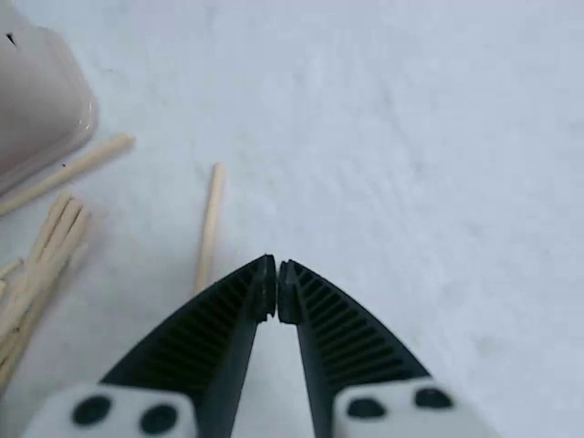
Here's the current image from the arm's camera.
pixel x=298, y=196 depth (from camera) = 8 in.
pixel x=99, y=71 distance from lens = 9 in.
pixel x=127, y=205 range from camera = 8 in.
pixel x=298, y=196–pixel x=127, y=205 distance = 3 in.
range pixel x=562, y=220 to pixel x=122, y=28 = 9 in.
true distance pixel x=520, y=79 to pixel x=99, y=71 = 8 in.
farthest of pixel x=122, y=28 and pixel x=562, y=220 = Pixel x=122, y=28.
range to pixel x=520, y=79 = 8 in.
